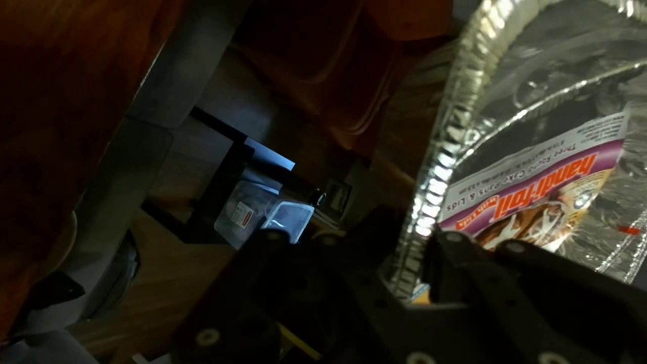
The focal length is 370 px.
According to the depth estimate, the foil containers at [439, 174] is 0.12 m from the camera.
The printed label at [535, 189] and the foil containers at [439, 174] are 0.14 m apart.
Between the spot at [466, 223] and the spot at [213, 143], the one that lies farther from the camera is the spot at [213, 143].
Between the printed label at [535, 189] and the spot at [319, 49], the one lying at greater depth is the spot at [319, 49].
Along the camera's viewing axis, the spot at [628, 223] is 0.26 m out.
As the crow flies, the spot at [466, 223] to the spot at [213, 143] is 1.96 m.
